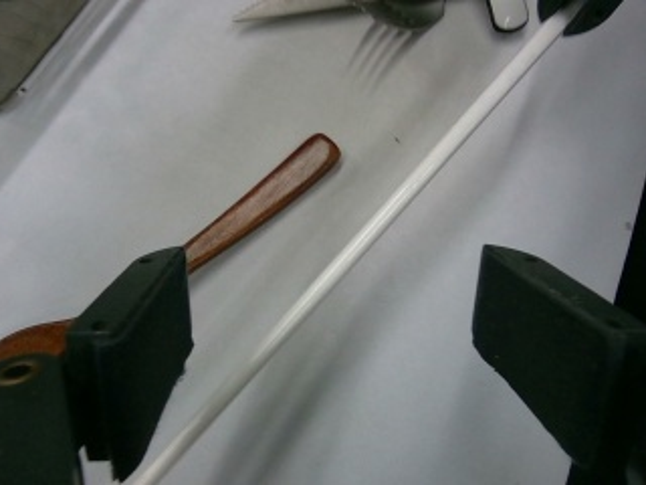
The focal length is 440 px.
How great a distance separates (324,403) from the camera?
0.151m

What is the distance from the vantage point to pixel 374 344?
15.9cm

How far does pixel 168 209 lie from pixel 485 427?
14.2cm

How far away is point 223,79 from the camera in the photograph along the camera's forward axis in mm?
198

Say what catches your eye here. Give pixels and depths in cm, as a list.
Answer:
- brown wooden spoon [261, 201]: 17.1 cm

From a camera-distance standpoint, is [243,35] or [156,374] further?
[243,35]

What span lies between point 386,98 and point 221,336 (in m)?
0.124

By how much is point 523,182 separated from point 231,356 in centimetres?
13.5

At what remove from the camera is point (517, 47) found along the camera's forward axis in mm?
209

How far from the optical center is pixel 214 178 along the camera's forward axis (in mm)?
180

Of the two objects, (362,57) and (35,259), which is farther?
(362,57)

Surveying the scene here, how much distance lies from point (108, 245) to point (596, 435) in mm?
163

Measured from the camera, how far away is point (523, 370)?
87 mm

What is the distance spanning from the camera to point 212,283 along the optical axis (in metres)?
0.164

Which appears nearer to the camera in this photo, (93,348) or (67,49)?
(93,348)

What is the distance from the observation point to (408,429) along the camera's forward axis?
14.9 centimetres

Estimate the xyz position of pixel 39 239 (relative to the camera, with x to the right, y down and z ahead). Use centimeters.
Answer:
(-11.3, -0.1, 16.8)

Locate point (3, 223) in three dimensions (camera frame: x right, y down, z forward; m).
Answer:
(-0.130, -0.008, 0.169)
